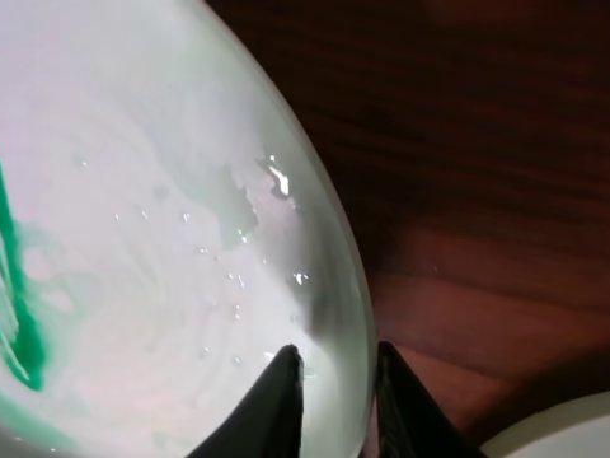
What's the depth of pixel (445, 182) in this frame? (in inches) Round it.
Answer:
5 inches
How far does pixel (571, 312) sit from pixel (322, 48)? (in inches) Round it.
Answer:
5 inches
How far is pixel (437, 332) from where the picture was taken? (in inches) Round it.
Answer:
5 inches
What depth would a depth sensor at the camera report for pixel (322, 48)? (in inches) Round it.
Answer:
5 inches
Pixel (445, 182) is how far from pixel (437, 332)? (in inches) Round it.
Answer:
2 inches
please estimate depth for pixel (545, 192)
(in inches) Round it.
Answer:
5 inches
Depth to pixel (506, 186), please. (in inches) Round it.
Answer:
5 inches
